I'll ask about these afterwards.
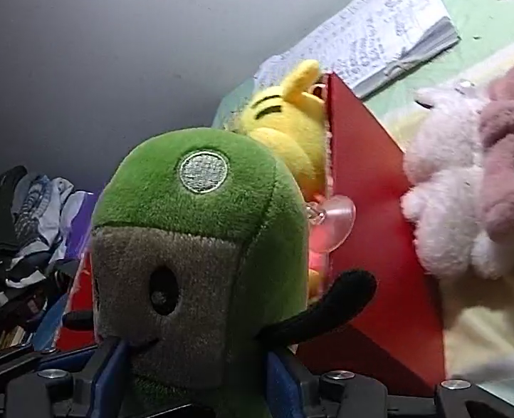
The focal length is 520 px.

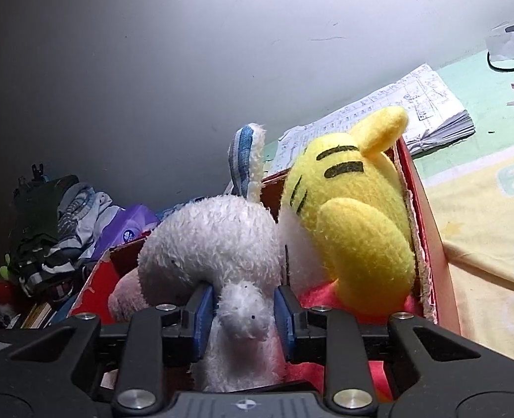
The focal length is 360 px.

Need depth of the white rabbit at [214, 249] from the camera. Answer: About 14.0cm
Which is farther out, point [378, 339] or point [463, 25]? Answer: Point [463, 25]
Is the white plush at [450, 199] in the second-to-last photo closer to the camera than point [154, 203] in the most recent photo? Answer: Yes
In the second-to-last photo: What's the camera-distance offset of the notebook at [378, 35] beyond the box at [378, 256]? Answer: About 28.2cm
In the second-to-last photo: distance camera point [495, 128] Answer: About 30.1cm
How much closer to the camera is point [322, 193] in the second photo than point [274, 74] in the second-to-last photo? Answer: 58.6cm
